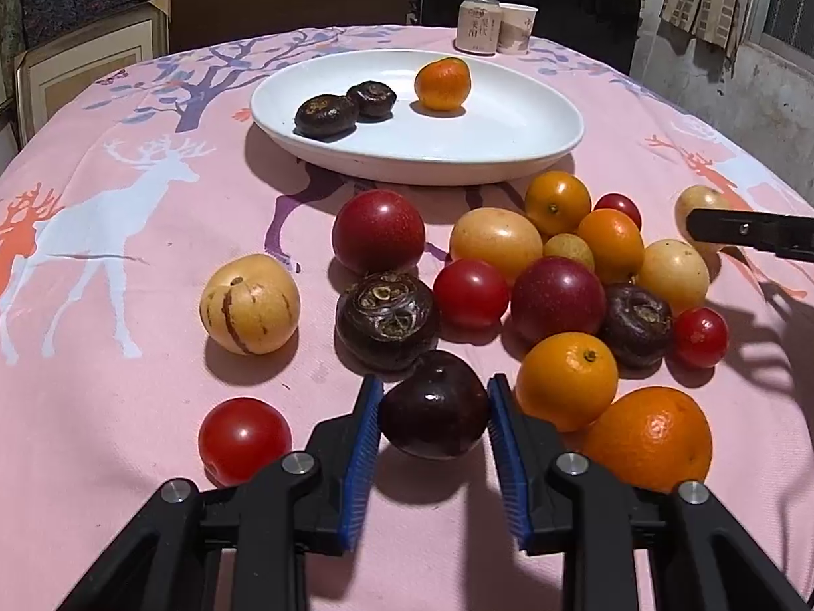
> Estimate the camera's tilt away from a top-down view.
42 deg
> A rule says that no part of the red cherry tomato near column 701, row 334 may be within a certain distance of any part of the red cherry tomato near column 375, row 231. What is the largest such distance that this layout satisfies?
5 inches
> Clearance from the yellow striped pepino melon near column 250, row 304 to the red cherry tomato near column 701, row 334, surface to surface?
6 inches
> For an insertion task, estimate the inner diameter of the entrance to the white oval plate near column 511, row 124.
10 inches
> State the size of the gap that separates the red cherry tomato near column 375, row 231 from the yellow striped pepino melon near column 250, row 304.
1 inch
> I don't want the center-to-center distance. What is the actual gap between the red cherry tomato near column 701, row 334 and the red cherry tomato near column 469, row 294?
3 inches
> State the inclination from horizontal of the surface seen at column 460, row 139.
1 deg
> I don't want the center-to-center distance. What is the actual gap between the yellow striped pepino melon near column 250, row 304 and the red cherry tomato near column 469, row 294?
2 inches
